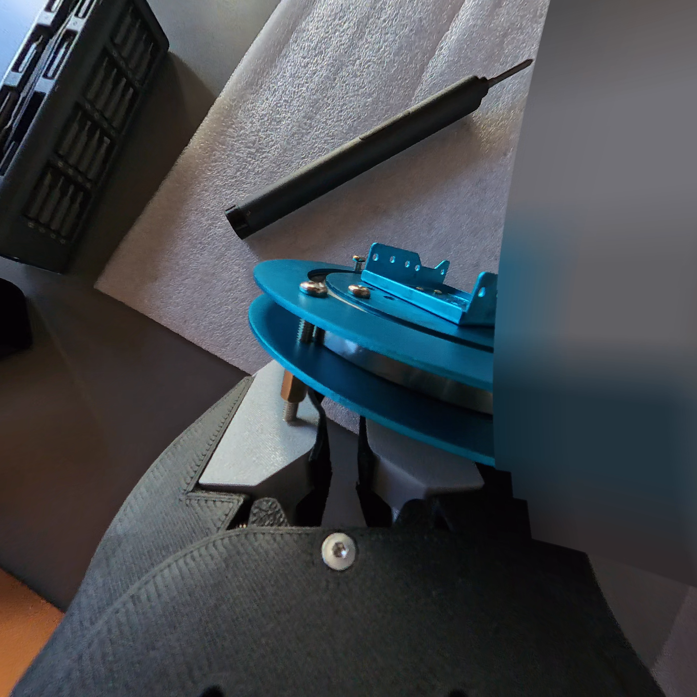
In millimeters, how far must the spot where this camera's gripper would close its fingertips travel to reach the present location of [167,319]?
102

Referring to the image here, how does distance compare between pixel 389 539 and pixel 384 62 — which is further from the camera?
pixel 384 62

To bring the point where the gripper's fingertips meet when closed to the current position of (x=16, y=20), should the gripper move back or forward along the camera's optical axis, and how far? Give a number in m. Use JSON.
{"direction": "forward", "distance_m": 0.055}

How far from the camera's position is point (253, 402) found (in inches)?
3.56

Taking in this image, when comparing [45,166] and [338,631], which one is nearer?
[338,631]

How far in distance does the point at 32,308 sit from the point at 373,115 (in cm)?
23.2

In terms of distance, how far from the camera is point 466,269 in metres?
0.157

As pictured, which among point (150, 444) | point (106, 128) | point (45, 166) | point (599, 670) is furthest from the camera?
point (106, 128)

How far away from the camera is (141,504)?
0.063 metres

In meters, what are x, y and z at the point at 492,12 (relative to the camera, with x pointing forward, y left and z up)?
(0.182, -0.089, 0.209)

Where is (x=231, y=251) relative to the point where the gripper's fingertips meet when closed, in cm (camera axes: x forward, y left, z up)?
(1.5, 6.6, 4.1)

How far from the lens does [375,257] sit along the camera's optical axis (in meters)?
0.112

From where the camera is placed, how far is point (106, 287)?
17.0cm

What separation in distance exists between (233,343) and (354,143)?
0.415 ft

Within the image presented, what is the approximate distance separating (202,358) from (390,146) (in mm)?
155

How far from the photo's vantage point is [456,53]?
0.179 metres

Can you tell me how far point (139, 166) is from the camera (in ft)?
0.597

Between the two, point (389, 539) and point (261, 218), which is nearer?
point (389, 539)

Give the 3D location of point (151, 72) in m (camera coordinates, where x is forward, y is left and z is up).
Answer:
(0.187, 0.126, 0.176)

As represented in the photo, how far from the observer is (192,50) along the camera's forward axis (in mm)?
195

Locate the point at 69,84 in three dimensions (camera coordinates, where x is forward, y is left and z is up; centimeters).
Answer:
(15.1, 14.4, 13.7)

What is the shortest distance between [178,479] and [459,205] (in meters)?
0.178

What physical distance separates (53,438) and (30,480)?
0.079ft

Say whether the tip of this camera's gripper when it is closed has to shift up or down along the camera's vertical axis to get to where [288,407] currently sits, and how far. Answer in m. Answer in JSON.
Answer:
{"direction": "down", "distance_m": 0.032}

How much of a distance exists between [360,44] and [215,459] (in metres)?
0.249

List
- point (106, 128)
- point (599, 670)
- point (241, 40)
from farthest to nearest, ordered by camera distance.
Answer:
point (241, 40), point (106, 128), point (599, 670)

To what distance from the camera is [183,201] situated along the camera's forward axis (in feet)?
0.574
